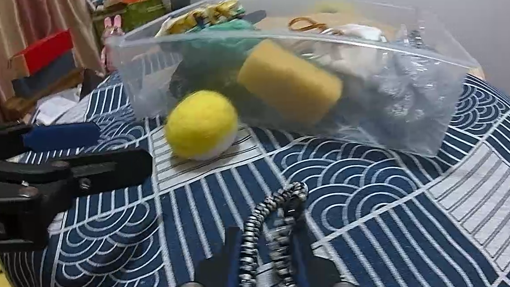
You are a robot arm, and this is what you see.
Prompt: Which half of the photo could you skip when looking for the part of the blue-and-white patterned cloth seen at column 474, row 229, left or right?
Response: Left.

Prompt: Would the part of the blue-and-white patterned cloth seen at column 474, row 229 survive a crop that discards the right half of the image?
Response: No.

